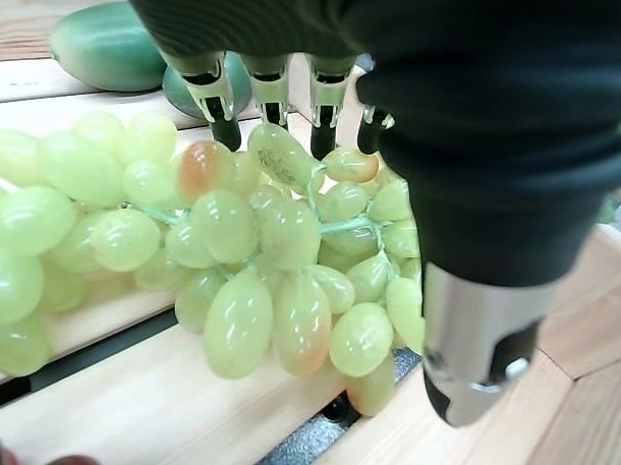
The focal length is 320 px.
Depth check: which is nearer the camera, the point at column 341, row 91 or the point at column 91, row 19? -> point at column 341, row 91
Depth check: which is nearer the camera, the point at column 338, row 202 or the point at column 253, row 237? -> point at column 253, row 237
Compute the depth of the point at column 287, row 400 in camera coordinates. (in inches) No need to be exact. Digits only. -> 5
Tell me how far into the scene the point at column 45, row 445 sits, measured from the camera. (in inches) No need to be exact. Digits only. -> 4
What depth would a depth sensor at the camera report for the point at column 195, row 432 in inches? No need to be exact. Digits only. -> 5
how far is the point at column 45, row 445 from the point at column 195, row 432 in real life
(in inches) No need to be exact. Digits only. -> 2
